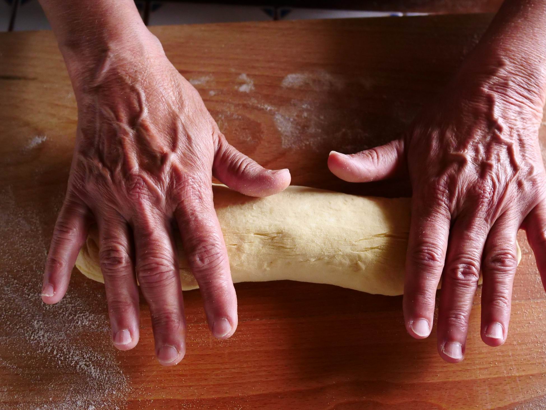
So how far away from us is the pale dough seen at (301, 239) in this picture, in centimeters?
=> About 31.9 centimeters.
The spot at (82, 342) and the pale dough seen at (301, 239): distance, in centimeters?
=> About 15.5 centimeters.
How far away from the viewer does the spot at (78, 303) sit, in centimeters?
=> About 34.8 centimeters.
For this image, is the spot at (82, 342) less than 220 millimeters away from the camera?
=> No.
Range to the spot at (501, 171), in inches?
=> About 12.9 inches.
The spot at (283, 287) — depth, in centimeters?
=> About 35.6 centimeters.
